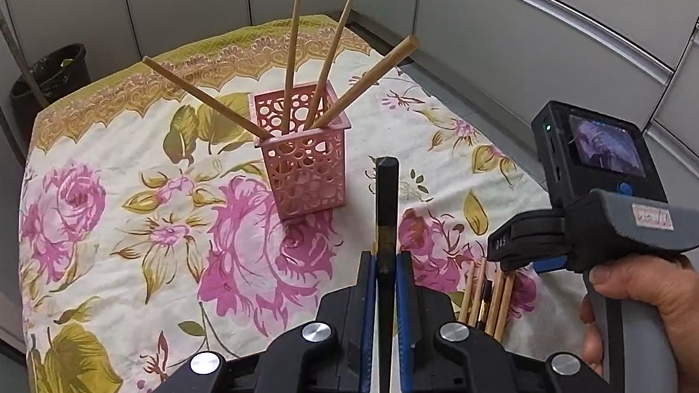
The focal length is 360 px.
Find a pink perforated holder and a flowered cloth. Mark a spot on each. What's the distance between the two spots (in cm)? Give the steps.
Pink perforated holder: at (306, 163), depth ≈ 29.5 cm
Flowered cloth: at (157, 250), depth ≈ 28.9 cm
Offset in the image plane ≈ 17.5 cm
Depth offset = 29.5 - 28.9 = 0.6 cm
Total distance = √(offset in the image plane² + depth offset²) = √(17.5² + 0.6²) = 17.5 cm
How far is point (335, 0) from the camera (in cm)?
124.9
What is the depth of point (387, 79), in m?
0.516
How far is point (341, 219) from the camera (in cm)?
33.9
